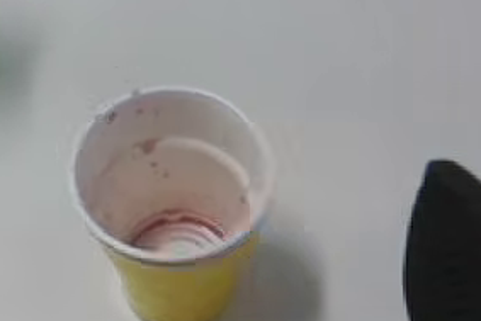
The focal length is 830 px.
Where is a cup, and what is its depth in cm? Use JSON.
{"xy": [170, 170], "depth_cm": 33.7}
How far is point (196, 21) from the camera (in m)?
0.45
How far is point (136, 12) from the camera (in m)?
0.45
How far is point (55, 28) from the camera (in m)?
0.44
